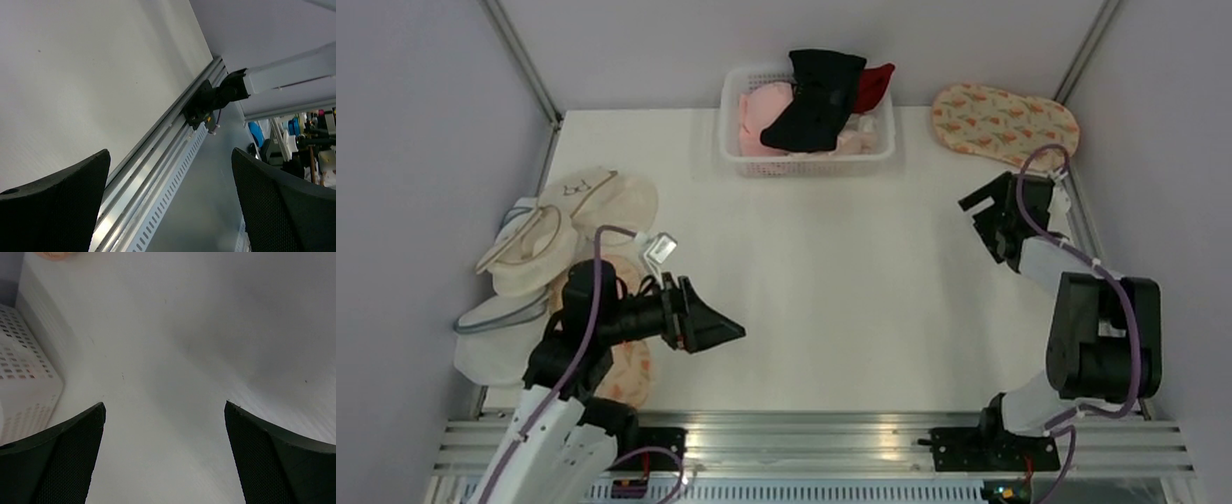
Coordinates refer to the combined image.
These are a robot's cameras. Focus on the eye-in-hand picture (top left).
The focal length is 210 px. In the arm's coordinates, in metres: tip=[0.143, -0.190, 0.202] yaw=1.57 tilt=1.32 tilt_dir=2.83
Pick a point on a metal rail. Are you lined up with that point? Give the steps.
Metal rail: at (157, 157)
Going straight down, the gripper lands at: (55, 169)
Offset right in the image: about 0.202 m
Offset up in the image: about 0.039 m
Image right, in the arm's axes = (cos(yaw), sin(yaw)) = (cos(1.57), sin(1.57)) = (0.001, 1.000)
Image up, in the arm's axes = (-sin(yaw), cos(yaw)) = (-1.000, 0.001)
Move = offset right * image right + offset up * image up = 0.202 * (0.001, 1.000) + 0.039 * (-1.000, 0.001) = (-0.039, 0.202) m
New position = tip + move = (0.143, -0.190) + (-0.039, 0.202) = (0.104, 0.012) m
Length of the move = sqrt((-0.039)^2 + 0.202^2) = 0.206 m
Lined up (within 0.02 m)? 0.206 >= 0.02, so no
